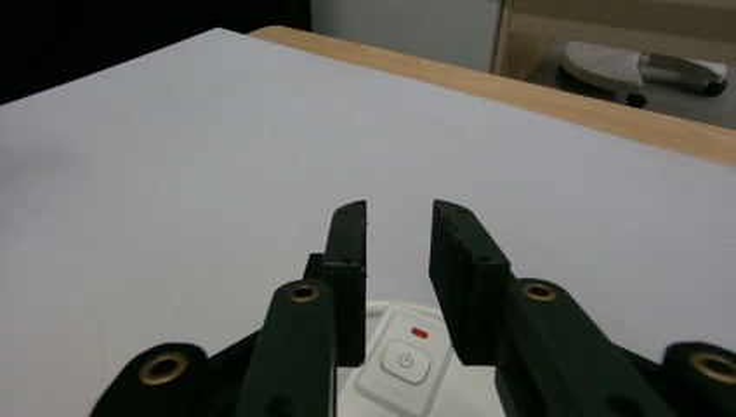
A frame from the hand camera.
What is the distance between the camera and the point at (287,103)? Round it. Answer: Roughly 37 centimetres
Which is at a greater distance from the camera, the small red bar seen at (420,332) or the point at (394,181)? Answer: The point at (394,181)
The point at (379,233) or the point at (653,103), farther from camera? Answer: The point at (653,103)
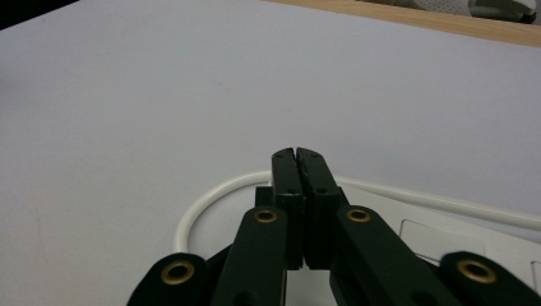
What is the distance between the camera and the point at (337,236)? Round it. Answer: Roughly 7 centimetres
Which is at a greater distance from the camera, the point at (498,235) or the point at (223,124)? Answer: The point at (223,124)
The point at (249,241) or the point at (419,190), farther from camera? Answer: The point at (419,190)
